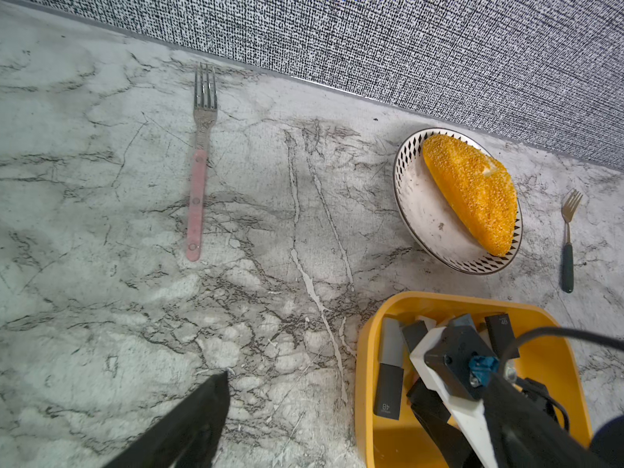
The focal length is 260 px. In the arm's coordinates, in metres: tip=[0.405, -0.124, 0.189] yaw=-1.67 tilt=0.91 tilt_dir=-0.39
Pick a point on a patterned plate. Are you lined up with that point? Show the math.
Patterned plate: at (437, 228)
Where the gripper would land if lowered vertically: (287, 367)
Offset right in the picture ~ 0.182 m
Offset up in the picture ~ 0.157 m
Picture right, in the arm's axes = (cos(yaw), sin(yaw)) = (cos(-1.67), sin(-1.67)) = (-0.099, -0.995)
Picture up, in the arm's axes = (-sin(yaw), cos(yaw)) = (0.995, -0.099)
Move = offset right * picture right + offset up * picture up = 0.182 * (-0.099, -0.995) + 0.157 * (0.995, -0.099) = (0.138, -0.197) m
Goal = tip + move = (0.405, -0.124) + (0.138, -0.197) = (0.543, -0.321) m
Length of the move = sqrt(0.138**2 + (-0.197)**2) = 0.241 m
Lined up (within 0.02 m)? 0.241 >= 0.02, so no
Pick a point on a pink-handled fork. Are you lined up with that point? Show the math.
Pink-handled fork: at (206, 93)
Where the gripper would land if lowered vertically: (287, 367)
Offset right in the picture ~ -0.120 m
Offset up in the picture ~ 0.279 m
Picture right, in the arm's axes = (cos(yaw), sin(yaw)) = (cos(-1.67), sin(-1.67)) = (-0.099, -0.995)
Picture up, in the arm's axes = (-sin(yaw), cos(yaw)) = (0.995, -0.099)
Move = offset right * picture right + offset up * picture up = -0.120 * (-0.099, -0.995) + 0.279 * (0.995, -0.099) = (0.289, 0.092) m
Goal = tip + move = (0.405, -0.124) + (0.289, 0.092) = (0.694, -0.032) m
Length of the move = sqrt(0.289**2 + 0.092**2) = 0.303 m
Lined up (within 0.02 m)? 0.303 >= 0.02, so no
